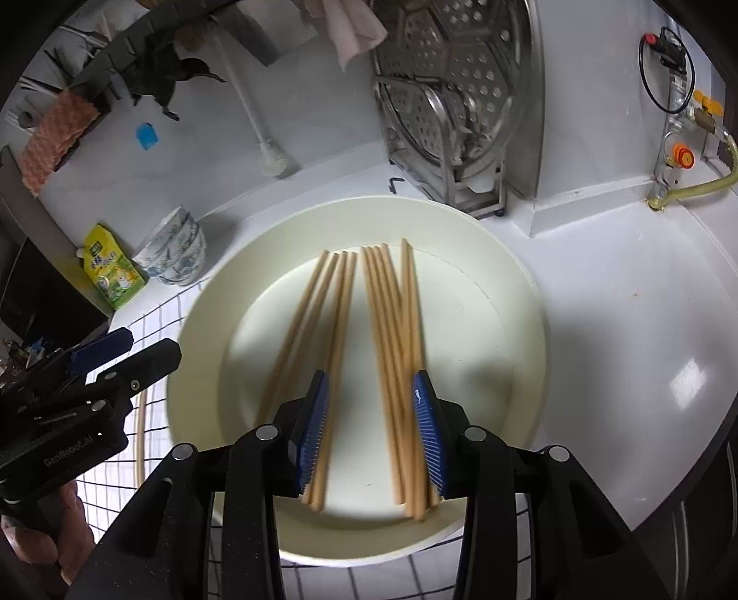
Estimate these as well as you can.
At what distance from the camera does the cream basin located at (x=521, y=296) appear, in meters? 0.173
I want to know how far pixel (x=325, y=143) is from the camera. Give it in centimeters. 39.9
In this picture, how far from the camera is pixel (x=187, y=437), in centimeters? 16.9
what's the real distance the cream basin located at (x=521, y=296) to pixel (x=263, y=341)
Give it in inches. 8.9
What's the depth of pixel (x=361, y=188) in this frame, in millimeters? 415
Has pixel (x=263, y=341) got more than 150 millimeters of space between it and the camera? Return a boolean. true
